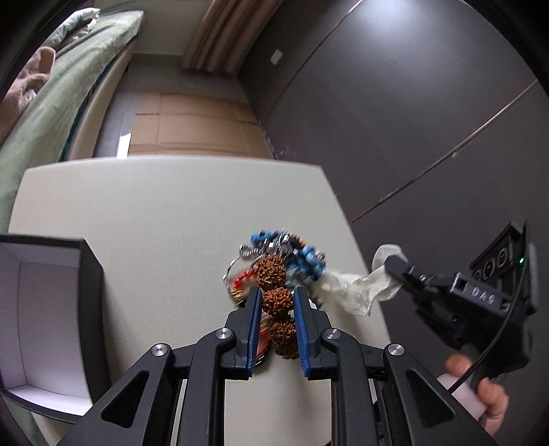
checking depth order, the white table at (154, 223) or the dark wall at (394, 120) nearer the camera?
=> the white table
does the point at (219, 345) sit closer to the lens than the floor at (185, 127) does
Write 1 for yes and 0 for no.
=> 1
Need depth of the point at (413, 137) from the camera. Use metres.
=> 0.46 m
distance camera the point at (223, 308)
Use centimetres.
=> 18 cm
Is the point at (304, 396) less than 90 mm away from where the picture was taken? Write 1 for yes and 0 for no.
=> 0
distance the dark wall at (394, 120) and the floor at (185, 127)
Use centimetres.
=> 86 cm
